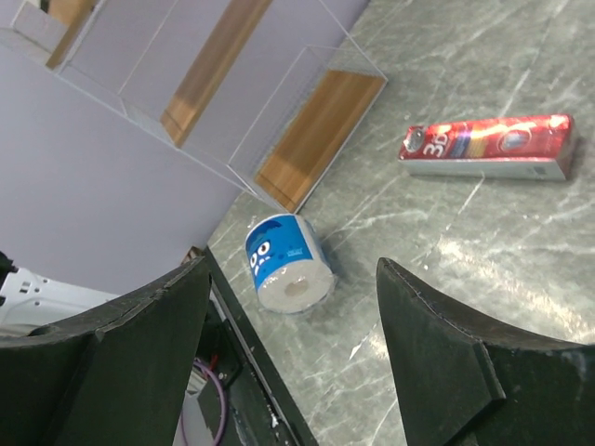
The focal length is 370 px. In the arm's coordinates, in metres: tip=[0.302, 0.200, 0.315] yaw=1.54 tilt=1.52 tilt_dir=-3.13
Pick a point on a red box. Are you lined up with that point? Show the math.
Red box: at (532, 148)
Spot straight below the gripper: (524, 387)
Error right in the image ≈ 0.091 m
Error up in the image ≈ 0.209 m
Image right, in the arm's axes = (cos(yaw), sin(yaw)) = (cos(1.54), sin(1.54)) = (0.031, 1.000)
Image up, in the arm's axes = (-sin(yaw), cos(yaw)) = (-1.000, 0.031)
Move = error right × image right + error up × image up = 0.091 × (0.031, 1.000) + 0.209 × (-1.000, 0.031) = (-0.206, 0.097) m
Target = tip + move = (0.302, 0.200) + (-0.206, 0.097) = (0.096, 0.297) m
Length of the move = √((-0.206)² + 0.097²) = 0.228 m
Lined up (within 0.02 m)? 0.228 ≥ 0.02, so no
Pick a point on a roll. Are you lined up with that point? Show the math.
Roll: at (292, 274)
Spot straight below the gripper: (524, 387)
Error right in the image ≈ -0.210 m
Error up in the image ≈ 0.152 m
Image right, in the arm's axes = (cos(yaw), sin(yaw)) = (cos(1.54), sin(1.54)) = (0.031, 1.000)
Image up, in the arm's axes = (-sin(yaw), cos(yaw)) = (-1.000, 0.031)
Move = error right × image right + error up × image up = -0.210 × (0.031, 1.000) + 0.152 × (-1.000, 0.031) = (-0.159, -0.205) m
Target = tip + move = (0.302, 0.200) + (-0.159, -0.205) = (0.143, -0.005) m
Length of the move = √((-0.159)² + (-0.205)²) = 0.259 m
Lined up (within 0.02 m)? 0.259 ≥ 0.02, so no
